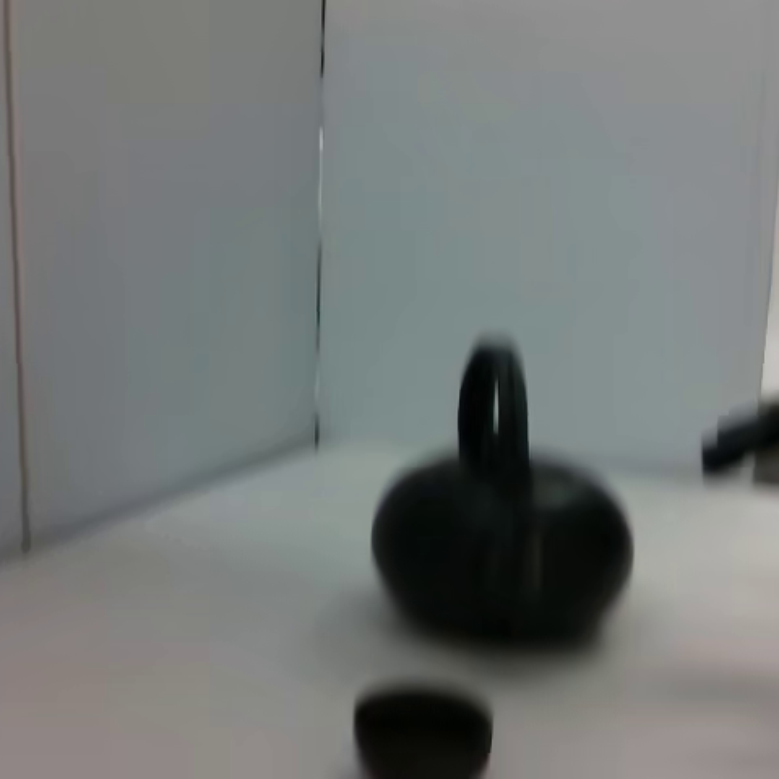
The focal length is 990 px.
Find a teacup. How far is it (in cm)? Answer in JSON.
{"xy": [422, 732], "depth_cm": 38.0}
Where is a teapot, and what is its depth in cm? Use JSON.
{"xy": [502, 549], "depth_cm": 45.1}
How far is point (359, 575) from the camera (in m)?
0.604
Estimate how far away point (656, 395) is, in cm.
85.3
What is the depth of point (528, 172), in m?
0.869
